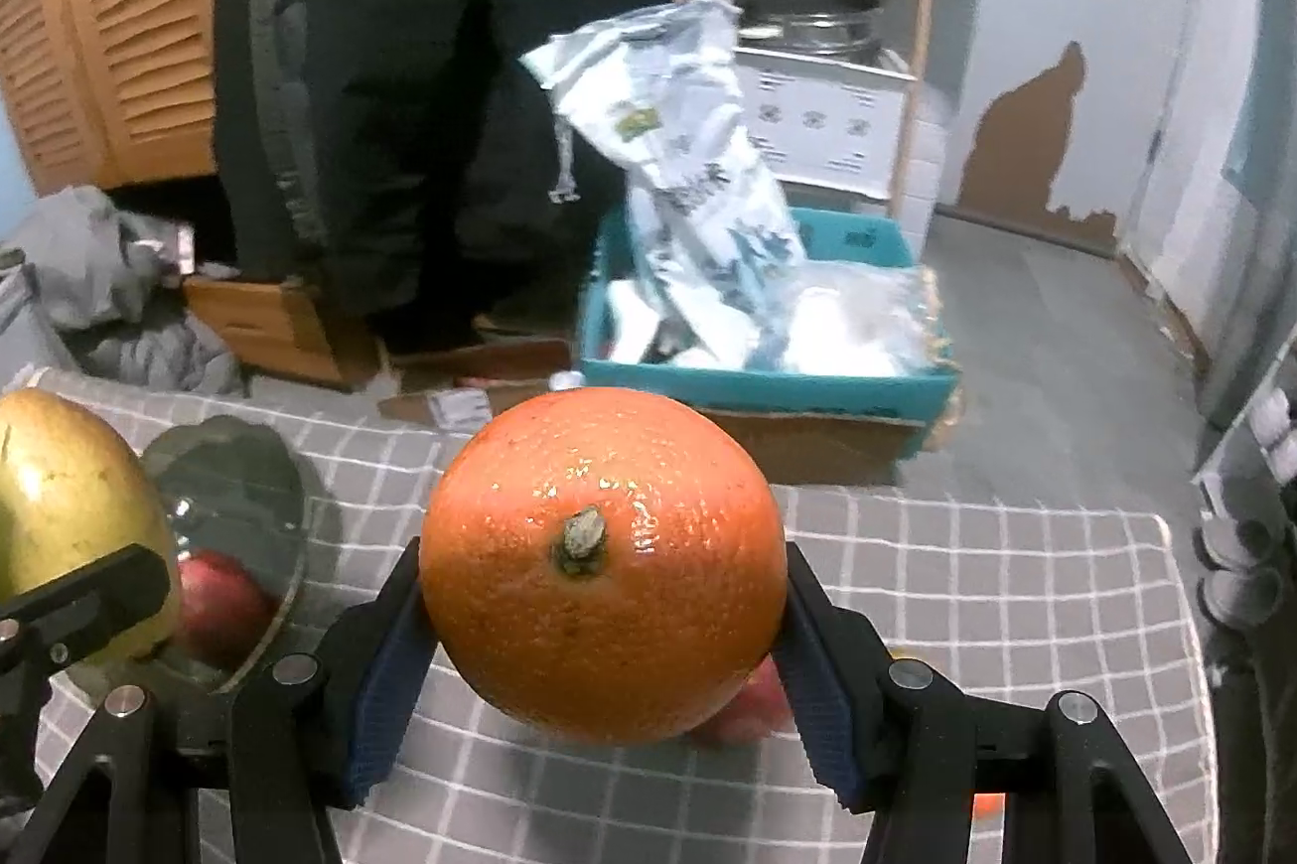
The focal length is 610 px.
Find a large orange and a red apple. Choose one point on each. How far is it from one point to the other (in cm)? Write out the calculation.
Large orange: at (603, 555), depth ~ 8.0 cm
Red apple: at (227, 614), depth ~ 30.8 cm
Gap in the image plane ~ 25.4 cm
Depth gap = 30.8 - 8.0 = 22.8 cm
Total distance = sqrt(gap in the image plane**2 + depth gap**2) = sqrt(25.4**2 + 22.8**2) = 34.1 cm
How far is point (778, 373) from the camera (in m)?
0.510
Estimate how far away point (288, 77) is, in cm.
50.9
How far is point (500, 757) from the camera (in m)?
0.293
